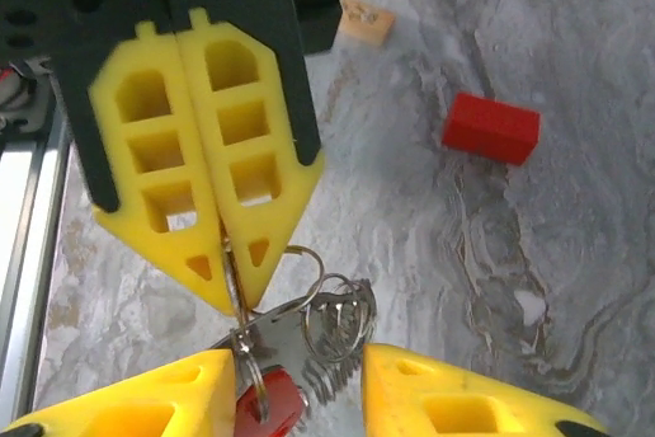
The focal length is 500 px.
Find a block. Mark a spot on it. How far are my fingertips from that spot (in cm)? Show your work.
Where the fingertips would meet: pixel (299, 371), depth ≈ 9.3 cm
Block: pixel (490, 126), depth ≈ 34.2 cm
Forward = object depth - fingertip depth = 34.2 - 9.3 = 24.9 cm
Right of the fingertips ≈ 13.5 cm
Down from the fingertips ≈ -7.5 cm
Total distance = √(forward² + right² + down²) = √(24.9² + 13.5² + (-7.5)²) = 29.3 cm
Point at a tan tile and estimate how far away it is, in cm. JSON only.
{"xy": [364, 19], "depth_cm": 42.3}
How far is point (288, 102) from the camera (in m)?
0.11
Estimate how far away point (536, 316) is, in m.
0.30
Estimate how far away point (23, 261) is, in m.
0.31
